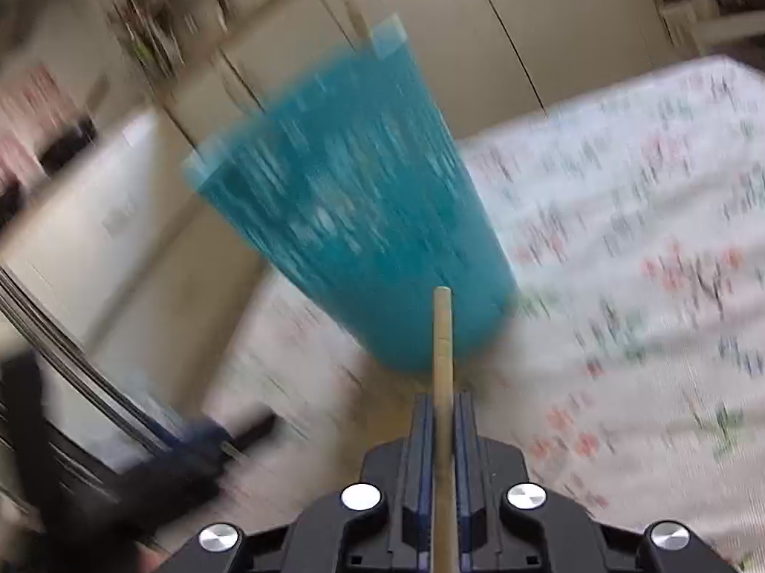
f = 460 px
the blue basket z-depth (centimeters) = 19
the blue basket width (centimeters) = 10
